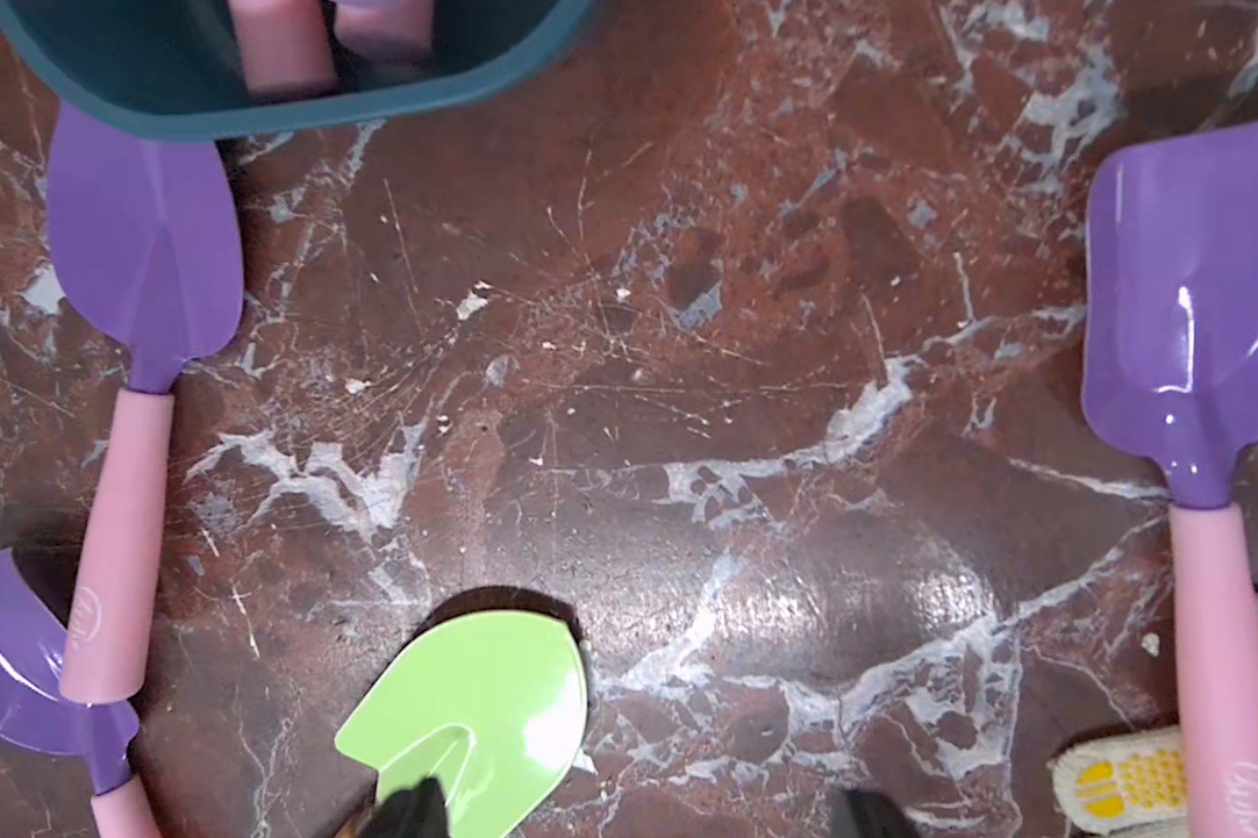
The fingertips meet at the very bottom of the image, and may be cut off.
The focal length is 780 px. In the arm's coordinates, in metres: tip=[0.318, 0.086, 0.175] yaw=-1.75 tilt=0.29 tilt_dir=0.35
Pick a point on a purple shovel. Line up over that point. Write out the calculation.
Purple shovel: pixel (1235, 217)
Spot straight below the gripper: (717, 426)
Offset right in the image ≈ 0.136 m
Offset up in the image ≈ 0.064 m
Image right, in the arm's axes = (cos(yaw), sin(yaw)) = (cos(-1.75), sin(-1.75)) = (-0.178, -0.984)
Image up, in the arm's axes = (-sin(yaw), cos(yaw)) = (0.984, -0.178)
Move = offset right · image right + offset up · image up = 0.136 · (-0.178, -0.984) + 0.064 · (0.984, -0.178) = (0.039, -0.145) m
Goal = tip + move = (0.318, 0.086) + (0.039, -0.145) = (0.357, -0.059) m
Distance to move = √(0.039² + (-0.145)²) = 0.150 m
Lined up to begin with (within 0.02 m)? 0.150 ≥ 0.02, so no
